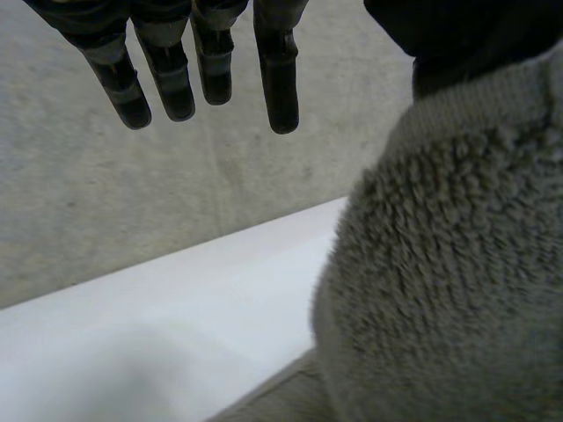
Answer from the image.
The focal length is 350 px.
1. From this vantage point, how far off is the surface at (304, 192) in cm?
Approximately 69.9 cm
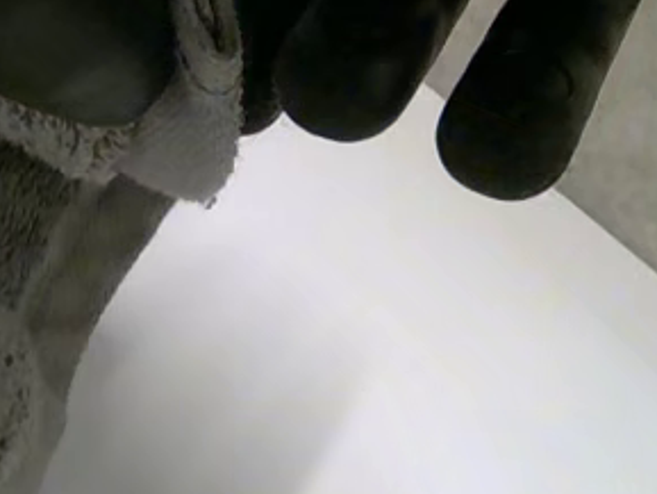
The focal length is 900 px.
2. From this vantage point, how far off is the surface at (499, 221) in cm?
Approximately 51.3 cm
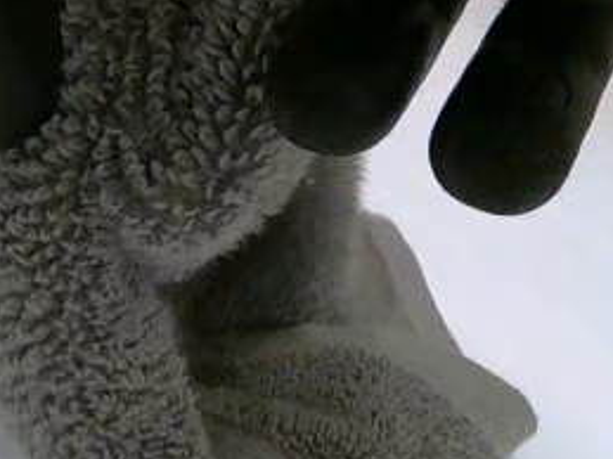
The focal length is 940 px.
3. From this vantage point, how far off is the surface at (578, 273) in cm?
Approximately 42.7 cm
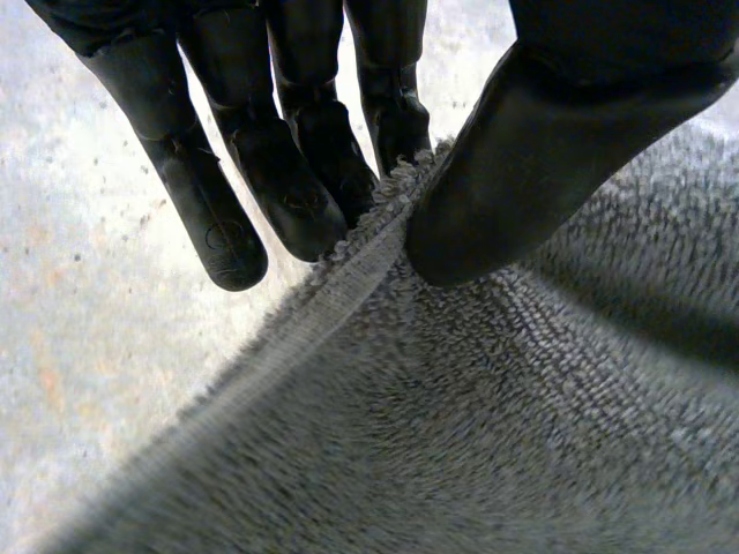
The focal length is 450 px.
4. From this vantage point, how far off is the surface at (155, 195) in cm?
Approximately 58.6 cm
